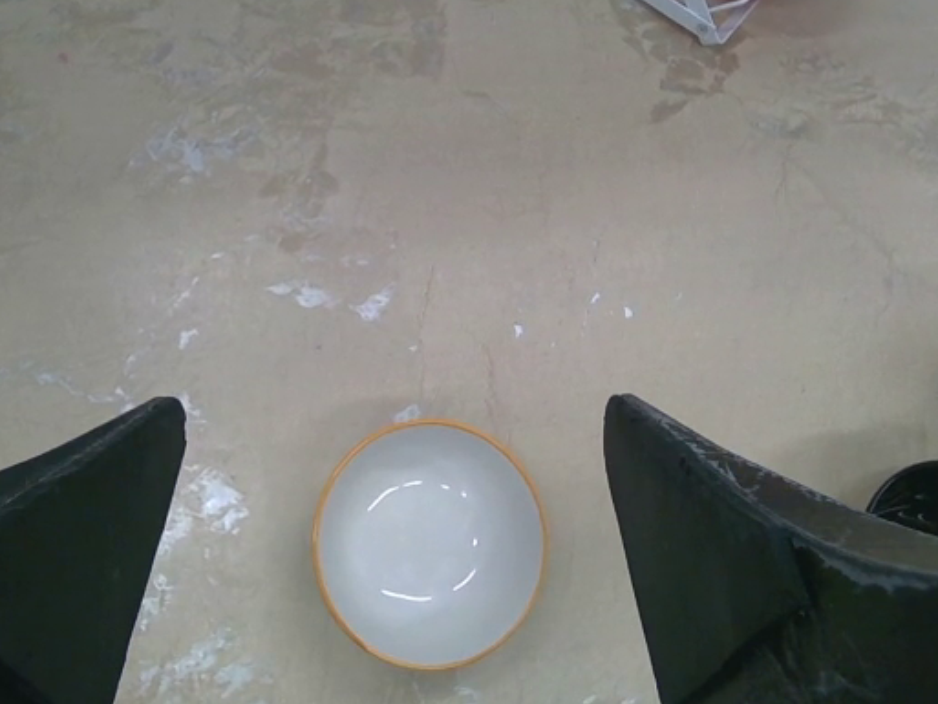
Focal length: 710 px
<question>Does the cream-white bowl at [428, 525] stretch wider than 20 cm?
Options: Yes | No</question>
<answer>No</answer>
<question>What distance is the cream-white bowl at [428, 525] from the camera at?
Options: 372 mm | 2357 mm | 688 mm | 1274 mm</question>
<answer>372 mm</answer>
